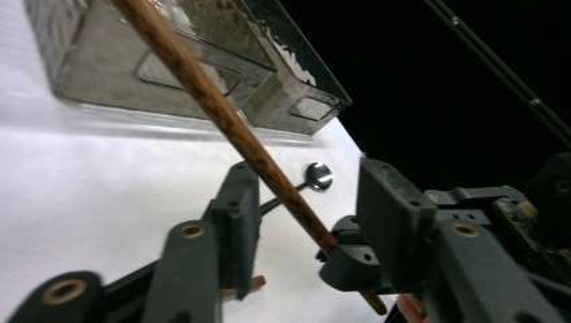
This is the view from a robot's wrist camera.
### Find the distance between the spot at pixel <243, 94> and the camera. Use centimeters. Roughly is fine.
about 27 centimeters

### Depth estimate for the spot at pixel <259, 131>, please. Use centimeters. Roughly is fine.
about 34 centimeters

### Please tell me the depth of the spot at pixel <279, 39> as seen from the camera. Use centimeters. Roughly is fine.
about 48 centimeters

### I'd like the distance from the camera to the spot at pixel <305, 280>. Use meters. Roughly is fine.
about 0.24 meters

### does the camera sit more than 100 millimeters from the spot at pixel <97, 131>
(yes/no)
yes

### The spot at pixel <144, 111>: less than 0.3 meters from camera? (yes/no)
yes

